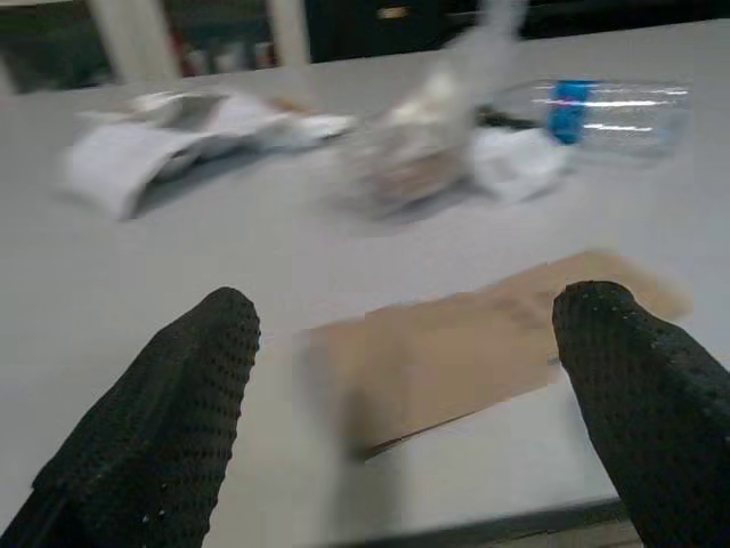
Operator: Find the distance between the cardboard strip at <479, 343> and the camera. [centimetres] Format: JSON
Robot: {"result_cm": 19.8}
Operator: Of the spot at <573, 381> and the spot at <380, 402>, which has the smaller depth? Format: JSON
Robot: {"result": "spot at <573, 381>"}
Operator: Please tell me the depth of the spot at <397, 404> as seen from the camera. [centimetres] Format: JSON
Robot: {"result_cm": 17.5}
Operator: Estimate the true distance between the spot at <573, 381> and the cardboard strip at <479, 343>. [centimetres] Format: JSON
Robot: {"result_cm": 10.6}
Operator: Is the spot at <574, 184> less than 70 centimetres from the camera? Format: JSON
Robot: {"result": true}
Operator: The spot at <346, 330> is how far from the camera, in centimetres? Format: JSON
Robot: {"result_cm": 20.9}
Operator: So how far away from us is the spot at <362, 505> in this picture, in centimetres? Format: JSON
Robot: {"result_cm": 14.8}
